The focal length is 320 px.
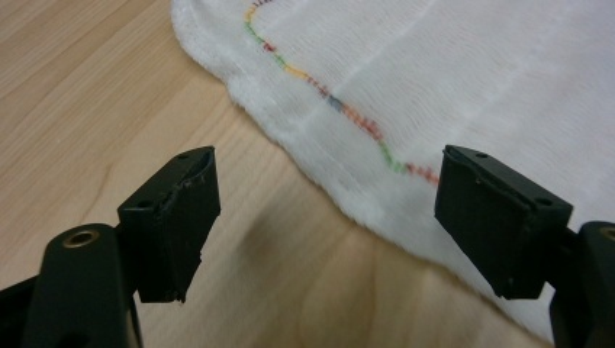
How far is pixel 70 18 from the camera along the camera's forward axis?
0.165 m

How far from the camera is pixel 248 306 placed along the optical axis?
10.7cm

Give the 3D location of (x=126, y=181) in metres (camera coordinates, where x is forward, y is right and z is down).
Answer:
(0.128, -0.074, 0.003)

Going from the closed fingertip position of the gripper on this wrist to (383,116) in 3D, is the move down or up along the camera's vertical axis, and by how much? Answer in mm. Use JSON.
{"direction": "up", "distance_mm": 19}

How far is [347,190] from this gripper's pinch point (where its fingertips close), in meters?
0.020

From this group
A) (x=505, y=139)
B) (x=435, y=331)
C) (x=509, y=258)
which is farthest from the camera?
(x=505, y=139)

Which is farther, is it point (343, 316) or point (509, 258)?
point (343, 316)

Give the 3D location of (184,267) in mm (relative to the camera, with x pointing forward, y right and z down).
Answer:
(76, -30, 23)

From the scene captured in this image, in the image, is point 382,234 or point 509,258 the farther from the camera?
point 382,234

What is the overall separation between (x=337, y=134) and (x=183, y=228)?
0.245ft

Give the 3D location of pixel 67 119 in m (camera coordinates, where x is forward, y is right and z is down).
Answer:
(0.141, -0.109, -0.025)

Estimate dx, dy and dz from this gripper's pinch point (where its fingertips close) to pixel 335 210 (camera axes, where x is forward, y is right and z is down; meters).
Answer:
(0.010, 0.006, 0.018)

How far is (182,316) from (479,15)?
0.596 feet

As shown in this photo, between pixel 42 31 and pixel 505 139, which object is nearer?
pixel 505 139

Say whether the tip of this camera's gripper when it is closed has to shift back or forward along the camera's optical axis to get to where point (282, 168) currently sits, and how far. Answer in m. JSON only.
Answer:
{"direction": "forward", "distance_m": 0.018}

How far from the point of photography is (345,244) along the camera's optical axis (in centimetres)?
11.3

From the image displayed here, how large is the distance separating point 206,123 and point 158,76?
0.038 m

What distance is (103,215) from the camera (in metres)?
0.123

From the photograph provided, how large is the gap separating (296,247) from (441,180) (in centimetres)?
5.4

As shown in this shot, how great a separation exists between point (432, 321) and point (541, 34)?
137 millimetres

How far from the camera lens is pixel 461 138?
0.413 feet

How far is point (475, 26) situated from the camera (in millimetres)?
147

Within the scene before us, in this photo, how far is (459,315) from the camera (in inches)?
4.05

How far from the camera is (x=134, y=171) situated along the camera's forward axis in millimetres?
129

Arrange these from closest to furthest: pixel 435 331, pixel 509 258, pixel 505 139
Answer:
1. pixel 509 258
2. pixel 435 331
3. pixel 505 139

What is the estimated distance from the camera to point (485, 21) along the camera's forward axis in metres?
0.148
